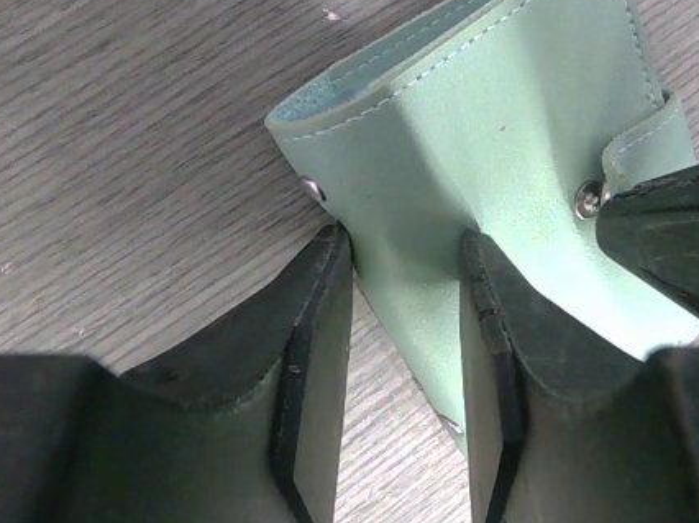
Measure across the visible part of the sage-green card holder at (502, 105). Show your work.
Physical span ≈ 8.0 cm
Opposite edges: (362, 288), (679, 107)
Apparent span = √((679 − 362)² + (288 − 107)²) = 365 px
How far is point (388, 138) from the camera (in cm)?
13.1
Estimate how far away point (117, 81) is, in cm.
13.0
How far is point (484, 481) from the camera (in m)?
0.09
